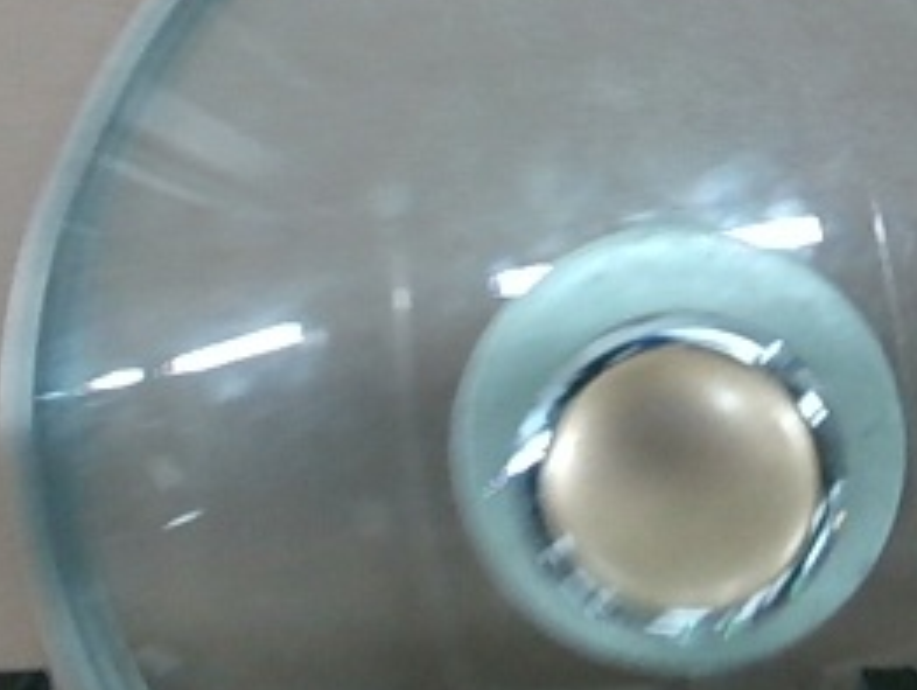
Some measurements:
Edge to edge, the knob seen at <680, 471> spans 74 millimeters.
When the lid seen at <288, 243> and the knob seen at <680, 471> are compared by distance to the camera, the closer is the knob.
Measured in 3D, the distance from the knob seen at <680, 471> to the lid seen at <288, 243> is 86 millimeters.
